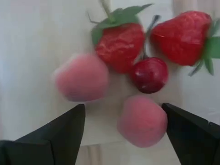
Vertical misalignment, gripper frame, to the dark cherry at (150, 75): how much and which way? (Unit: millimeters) 28 mm up.
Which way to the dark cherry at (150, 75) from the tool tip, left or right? Right.
